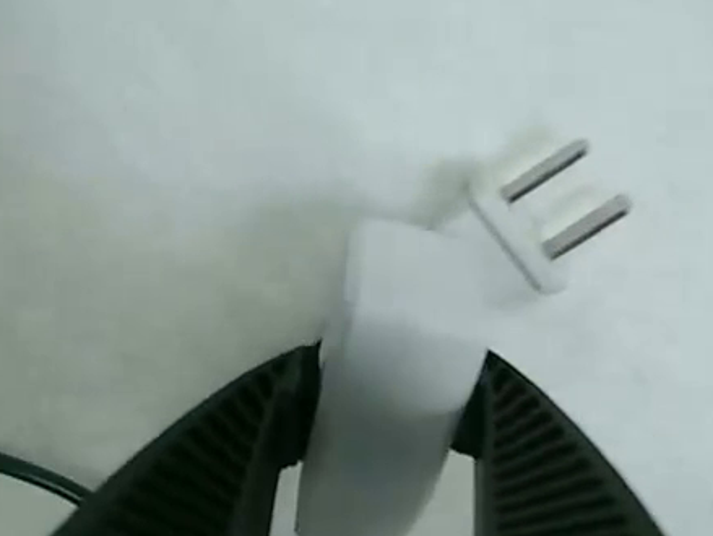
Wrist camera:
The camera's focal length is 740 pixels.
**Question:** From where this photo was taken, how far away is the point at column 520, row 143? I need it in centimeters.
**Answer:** 13.0 cm

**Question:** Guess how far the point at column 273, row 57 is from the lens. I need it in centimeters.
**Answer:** 12.7 cm

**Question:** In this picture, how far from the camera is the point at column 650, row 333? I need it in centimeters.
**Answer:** 14.3 cm

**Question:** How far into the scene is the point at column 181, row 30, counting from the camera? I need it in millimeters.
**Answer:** 127 mm

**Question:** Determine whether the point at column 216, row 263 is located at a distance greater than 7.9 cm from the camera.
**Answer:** Yes

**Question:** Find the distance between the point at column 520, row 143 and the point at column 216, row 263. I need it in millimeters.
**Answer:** 62 mm

